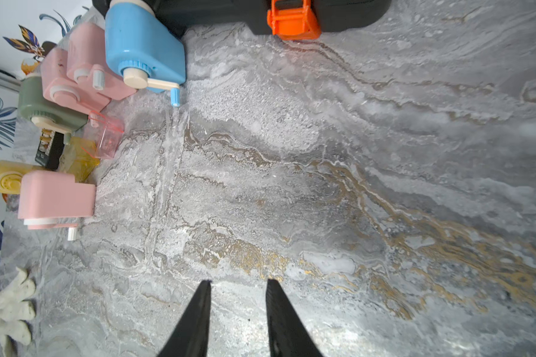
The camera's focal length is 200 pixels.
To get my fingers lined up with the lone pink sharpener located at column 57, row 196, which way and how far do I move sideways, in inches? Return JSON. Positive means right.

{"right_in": -10.4}

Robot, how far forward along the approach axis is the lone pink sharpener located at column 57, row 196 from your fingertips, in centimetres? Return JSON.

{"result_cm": 18.3}

